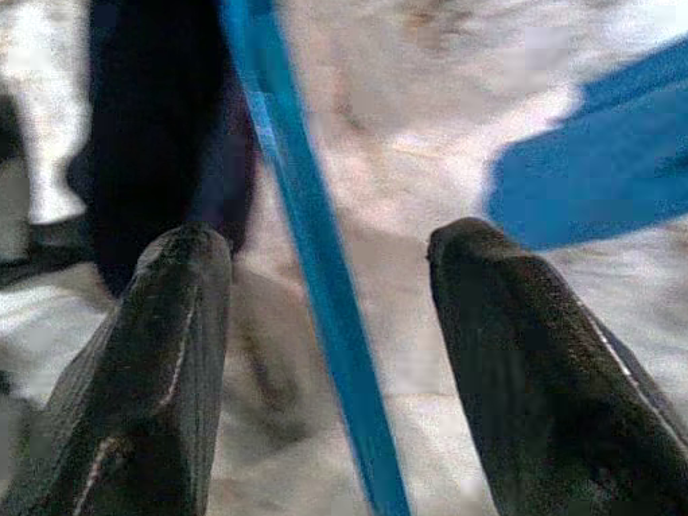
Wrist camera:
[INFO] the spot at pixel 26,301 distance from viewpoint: 692 mm
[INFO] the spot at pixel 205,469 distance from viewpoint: 71 mm
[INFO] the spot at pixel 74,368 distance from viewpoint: 64 mm
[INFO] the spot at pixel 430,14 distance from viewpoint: 1049 mm
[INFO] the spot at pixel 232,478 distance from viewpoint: 704 mm
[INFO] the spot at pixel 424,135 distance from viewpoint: 949 mm
